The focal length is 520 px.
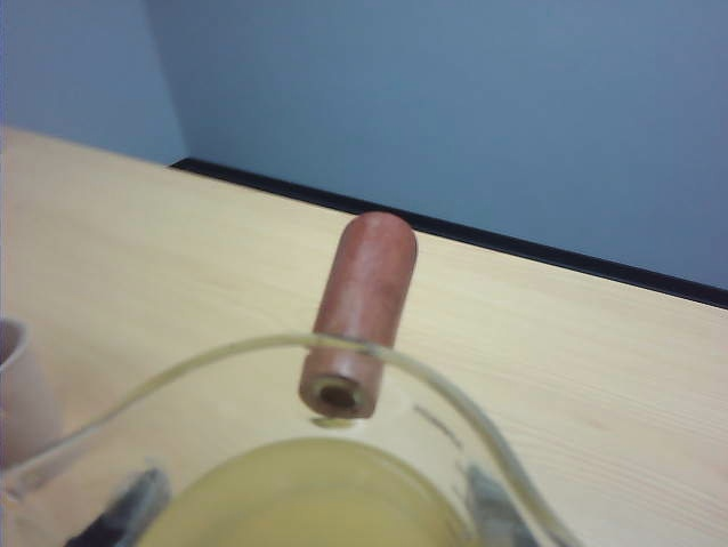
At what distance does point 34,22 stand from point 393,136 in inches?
49.15

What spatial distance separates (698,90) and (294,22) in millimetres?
1240

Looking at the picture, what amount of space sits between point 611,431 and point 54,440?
0.424 metres

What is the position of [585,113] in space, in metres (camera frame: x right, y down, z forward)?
(0.634, -0.456, 1.478)

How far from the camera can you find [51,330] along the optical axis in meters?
0.520

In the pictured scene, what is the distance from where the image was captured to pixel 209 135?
7.664ft

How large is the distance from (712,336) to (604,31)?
3.802 ft

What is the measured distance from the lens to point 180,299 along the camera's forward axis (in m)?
0.548

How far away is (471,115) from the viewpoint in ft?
5.404

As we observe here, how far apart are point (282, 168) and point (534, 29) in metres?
1.167

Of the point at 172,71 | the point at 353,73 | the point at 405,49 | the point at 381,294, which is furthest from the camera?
the point at 172,71

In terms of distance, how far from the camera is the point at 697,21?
1238 mm

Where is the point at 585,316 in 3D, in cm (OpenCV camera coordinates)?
(21.0, 4.1, 49.1)

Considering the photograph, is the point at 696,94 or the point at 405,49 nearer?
the point at 696,94

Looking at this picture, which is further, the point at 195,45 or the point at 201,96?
the point at 201,96

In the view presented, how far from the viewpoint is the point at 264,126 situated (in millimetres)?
2130

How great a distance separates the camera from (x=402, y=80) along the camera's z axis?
169.8cm

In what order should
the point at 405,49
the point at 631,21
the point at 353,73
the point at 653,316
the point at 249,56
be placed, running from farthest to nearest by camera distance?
the point at 249,56 → the point at 353,73 → the point at 405,49 → the point at 631,21 → the point at 653,316

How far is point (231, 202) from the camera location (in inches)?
28.32

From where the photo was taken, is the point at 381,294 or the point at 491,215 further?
the point at 491,215

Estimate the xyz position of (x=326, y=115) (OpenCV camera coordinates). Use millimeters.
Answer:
(-138, -585, 1929)

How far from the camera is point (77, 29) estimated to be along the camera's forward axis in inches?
73.28

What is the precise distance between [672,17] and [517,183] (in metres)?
0.610
